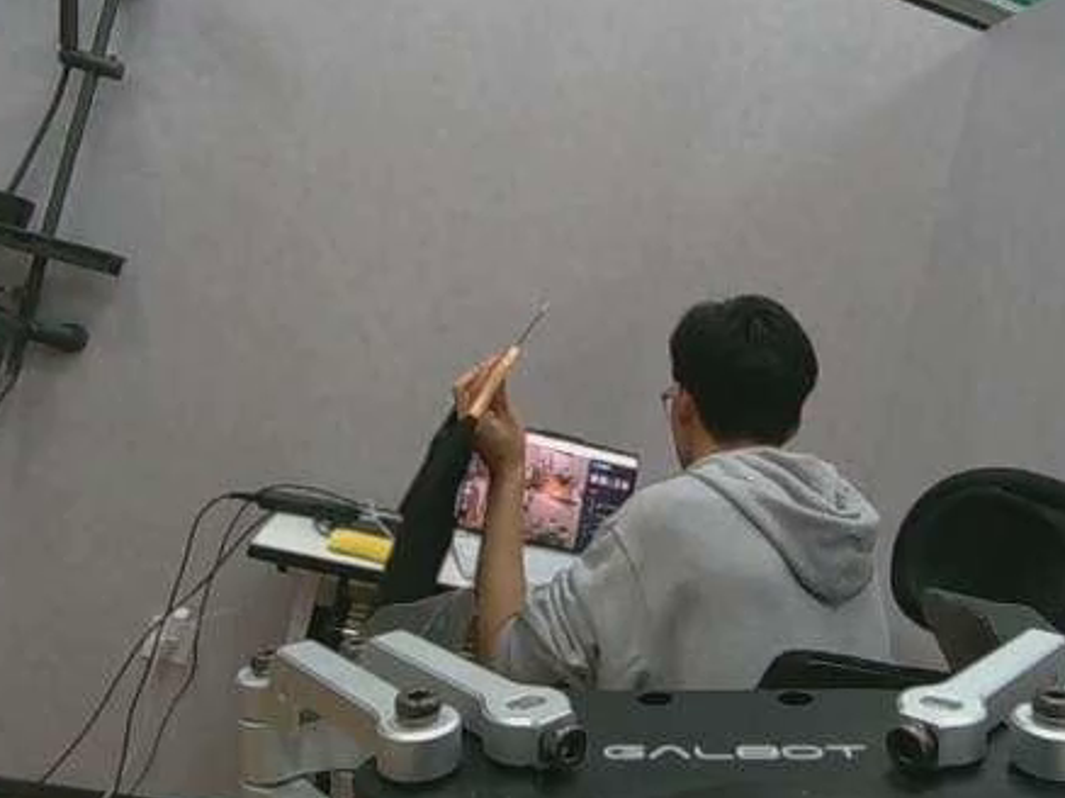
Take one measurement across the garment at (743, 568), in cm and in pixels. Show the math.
Real span: about 39.0 cm
Edges: (538, 587), (873, 556)
Apparent span = sqrt((873 - 538)^2 + (587 - 556)^2) = 336 px
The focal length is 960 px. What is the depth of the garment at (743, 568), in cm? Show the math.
Depth = focal length * real span / apparent span = 960 * 39.0 / 336 = 111.4 cm
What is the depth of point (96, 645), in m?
1.917
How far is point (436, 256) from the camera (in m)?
2.030
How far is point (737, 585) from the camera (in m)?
1.024
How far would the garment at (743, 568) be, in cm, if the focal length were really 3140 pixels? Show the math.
Depth = focal length * real span / apparent span = 3140 * 39.0 / 336 = 364.5 cm
